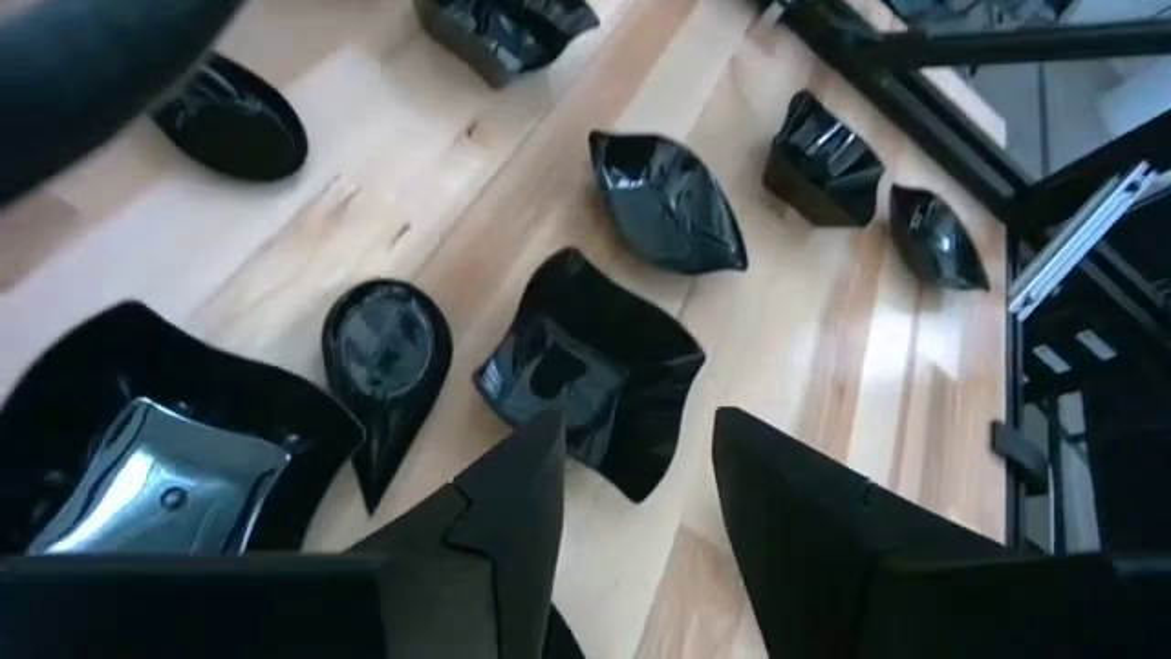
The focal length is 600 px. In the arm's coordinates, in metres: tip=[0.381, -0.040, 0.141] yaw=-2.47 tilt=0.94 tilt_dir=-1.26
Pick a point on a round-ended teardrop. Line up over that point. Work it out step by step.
Round-ended teardrop: pixel (383, 348)
Going straight down, the gripper lands at: (451, 556)
Offset right in the picture: about -0.039 m
Offset up in the picture: about 0.073 m
Picture right, in the arm's axes = (cos(yaw), sin(yaw)) = (cos(-2.47), sin(-2.47)) = (-0.783, -0.622)
Picture up, in the arm's axes = (-sin(yaw), cos(yaw)) = (0.622, -0.783)
Move = offset right * picture right + offset up * picture up = -0.039 * (-0.783, -0.622) + 0.073 * (0.622, -0.783) = (0.076, -0.033) m
Goal = tip + move = (0.381, -0.040) + (0.076, -0.033) = (0.457, -0.073) m
Distance to move = sqrt(0.076^2 + (-0.033)^2) = 0.083 m
Lined up to begin with (within 0.02 m)? 0.083 >= 0.02, so no
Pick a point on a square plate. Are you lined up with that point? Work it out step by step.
Square plate: pixel (590, 367)
Going straight down, the gripper lands at: (451, 556)
Offset right in the picture: about 0.053 m
Offset up in the picture: about 0.086 m
Picture right, in the arm's axes = (cos(yaw), sin(yaw)) = (cos(-2.47), sin(-2.47)) = (-0.783, -0.622)
Picture up, in the arm's axes = (-sin(yaw), cos(yaw)) = (0.622, -0.783)
Move = offset right * picture right + offset up * picture up = 0.053 * (-0.783, -0.622) + 0.086 * (0.622, -0.783) = (0.012, -0.100) m
Goal = tip + move = (0.381, -0.040) + (0.012, -0.100) = (0.393, -0.140) m
Distance to move = sqrt(0.012^2 + (-0.100)^2) = 0.101 m
Lined up (within 0.02 m)? 0.101 >= 0.02, so no
